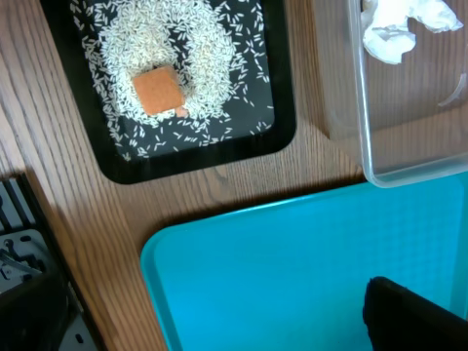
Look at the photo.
How far do I shift left or right to line up with the teal tray at 258,272?
Right: 5.4 cm.
Does the end effector have to travel left to line up with the orange cube at 157,87?
Yes.
State the lateral offset of the black tray at 141,170 with respect to the gripper tips.
Left: 7.5 cm.
How far is the orange cube at 157,87 from me, looking through this camera?
28.0 cm.
Per the end effector's camera, does it need to go up or down to point at the orange cube at 157,87?
Up.
